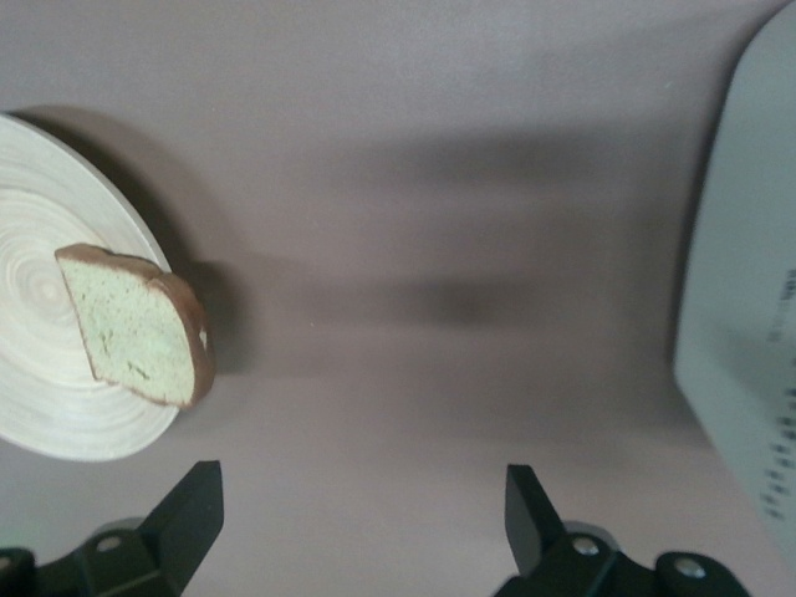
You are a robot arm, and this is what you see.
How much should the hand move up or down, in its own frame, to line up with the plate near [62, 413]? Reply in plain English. You'd move 3.1 inches down.
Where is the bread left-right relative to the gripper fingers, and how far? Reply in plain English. 6.7 inches left.
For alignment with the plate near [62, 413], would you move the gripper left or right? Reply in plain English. I'd say left.
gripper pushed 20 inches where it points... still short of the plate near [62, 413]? no
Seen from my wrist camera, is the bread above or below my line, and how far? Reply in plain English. I'd say 1.0 inches up.
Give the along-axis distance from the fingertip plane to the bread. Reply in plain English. Something like 7.2 inches.
